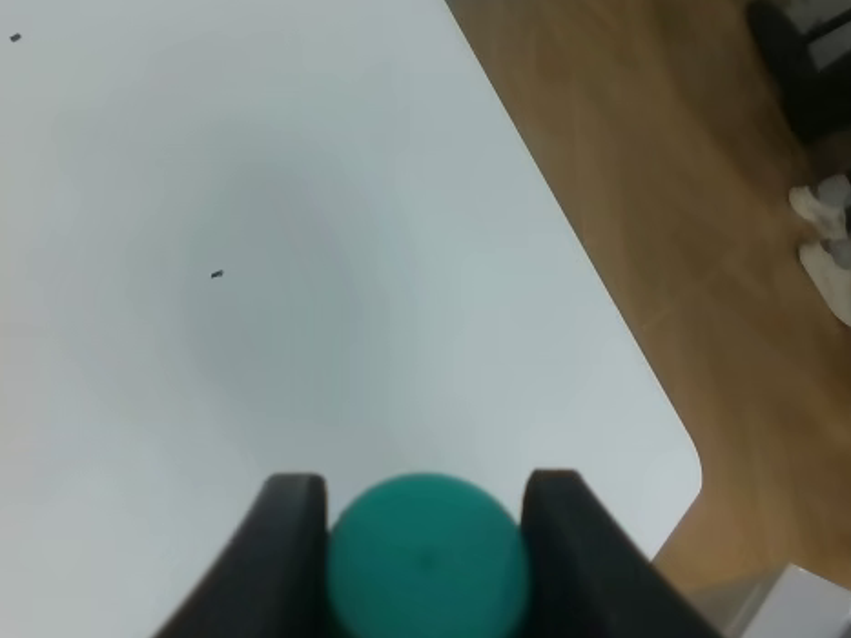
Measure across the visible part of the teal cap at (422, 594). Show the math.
True size ~ 1.9 cm
Edge pixels: (327, 594), (527, 594)
Size in pixels = 527 - 327 = 200 px
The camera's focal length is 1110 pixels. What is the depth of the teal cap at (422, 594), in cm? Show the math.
Distance from the camera = focal length * true size / size in pixels = 1110 * 1.9 / 200 = 10.5 cm
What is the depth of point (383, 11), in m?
0.665
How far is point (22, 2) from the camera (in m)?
0.467
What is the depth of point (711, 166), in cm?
285.3
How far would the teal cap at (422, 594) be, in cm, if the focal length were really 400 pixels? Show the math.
Distance from the camera = focal length * true size / size in pixels = 400 * 1.9 / 200 = 3.8 cm
